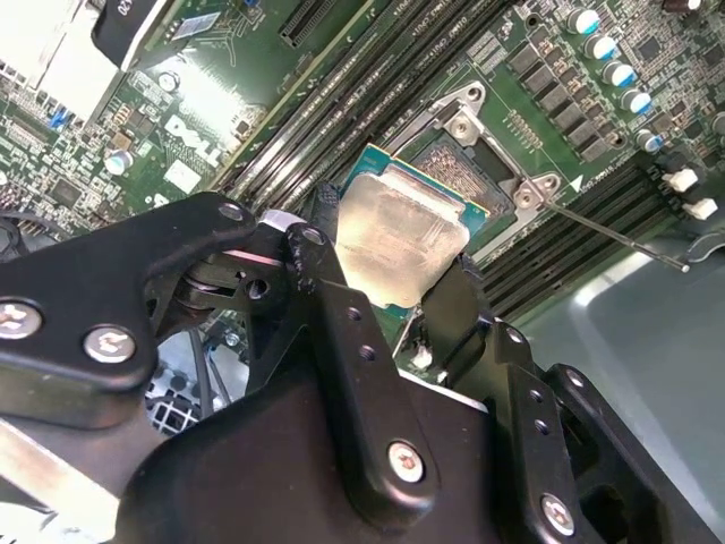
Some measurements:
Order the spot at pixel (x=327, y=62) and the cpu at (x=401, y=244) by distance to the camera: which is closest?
the cpu at (x=401, y=244)

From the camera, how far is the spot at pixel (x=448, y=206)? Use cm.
13.9 cm

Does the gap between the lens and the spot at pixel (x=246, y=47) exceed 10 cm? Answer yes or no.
yes

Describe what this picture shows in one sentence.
A black robotic gripper holds a computer processor with a metal lid near an open socket on a green motherboard.

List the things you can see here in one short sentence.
There is a black gripper with screws, a processor, an open socket, memory slots, capacitors and a green circuit board.

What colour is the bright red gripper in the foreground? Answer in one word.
Black

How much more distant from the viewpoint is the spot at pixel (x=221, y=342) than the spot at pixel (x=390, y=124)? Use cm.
7.2 cm

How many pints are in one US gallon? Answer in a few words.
Eight pints

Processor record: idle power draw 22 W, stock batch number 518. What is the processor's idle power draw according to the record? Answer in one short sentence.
The processor's idle power draw is 22 W.

